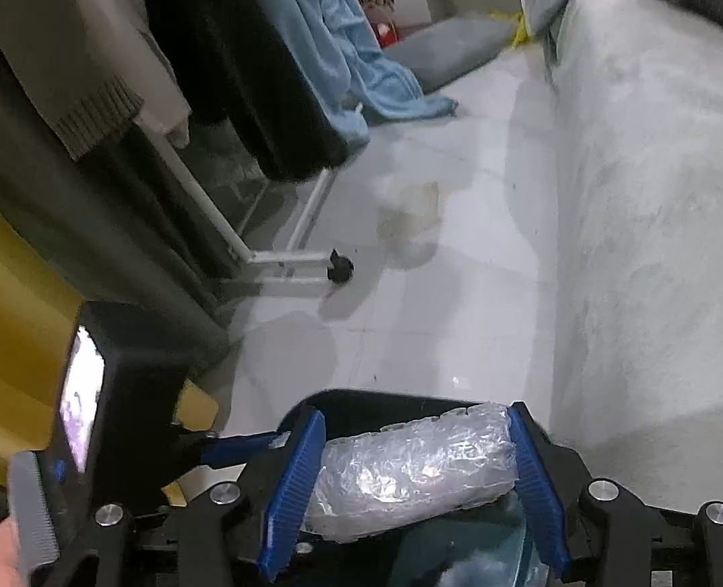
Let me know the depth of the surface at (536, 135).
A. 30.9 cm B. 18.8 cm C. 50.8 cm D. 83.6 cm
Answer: D
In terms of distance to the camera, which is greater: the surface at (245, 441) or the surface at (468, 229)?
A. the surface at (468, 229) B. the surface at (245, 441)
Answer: A
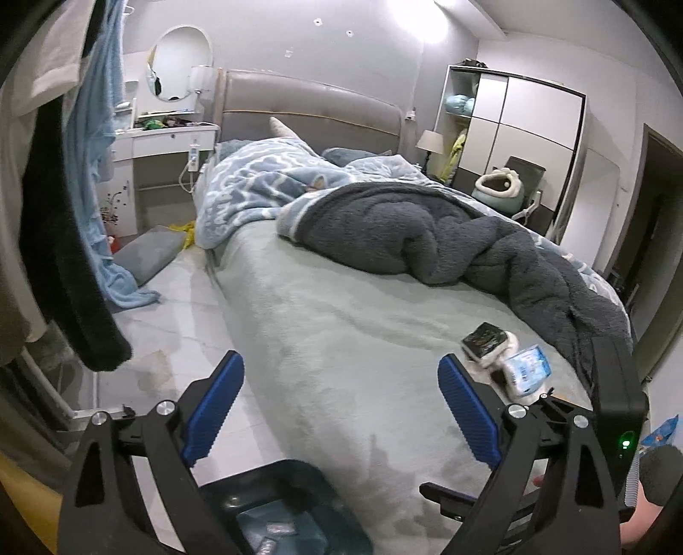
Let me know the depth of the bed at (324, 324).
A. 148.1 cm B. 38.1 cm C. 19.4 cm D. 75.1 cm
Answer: B
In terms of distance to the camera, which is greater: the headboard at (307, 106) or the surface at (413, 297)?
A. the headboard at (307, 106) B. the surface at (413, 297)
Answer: A
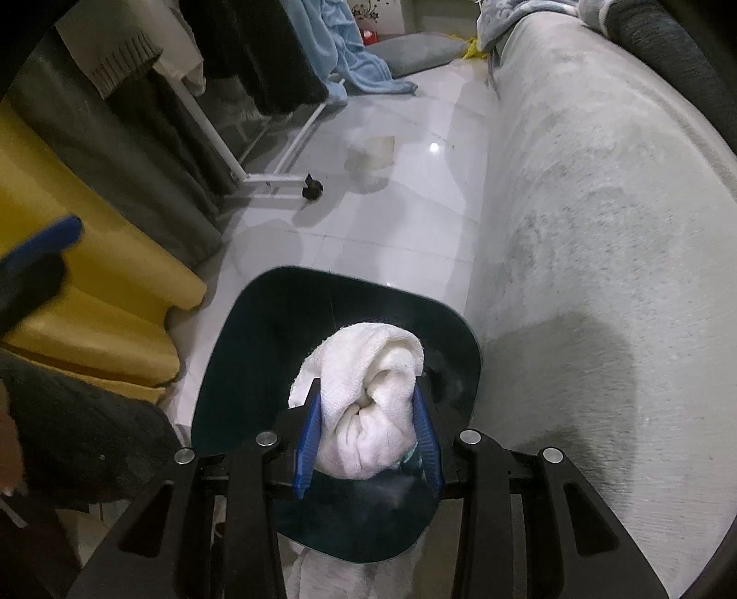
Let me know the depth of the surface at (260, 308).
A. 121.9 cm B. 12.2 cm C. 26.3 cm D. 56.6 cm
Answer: C
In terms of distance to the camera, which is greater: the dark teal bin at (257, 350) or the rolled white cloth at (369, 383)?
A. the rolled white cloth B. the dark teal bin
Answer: B
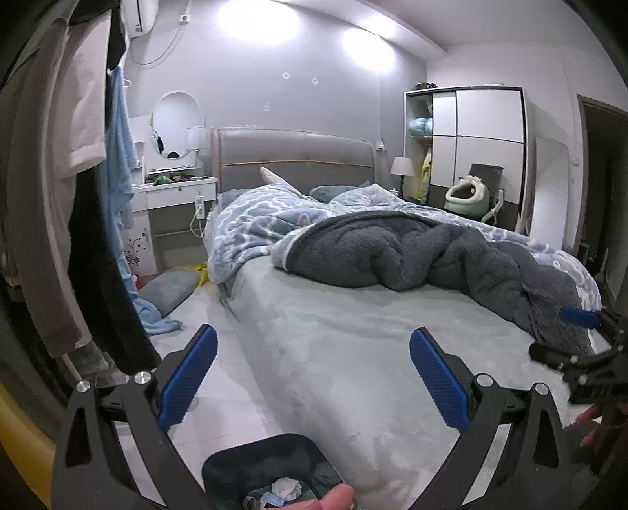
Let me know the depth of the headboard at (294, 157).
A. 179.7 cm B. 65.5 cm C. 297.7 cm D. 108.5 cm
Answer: A
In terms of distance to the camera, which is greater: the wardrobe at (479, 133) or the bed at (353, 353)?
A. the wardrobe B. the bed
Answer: A
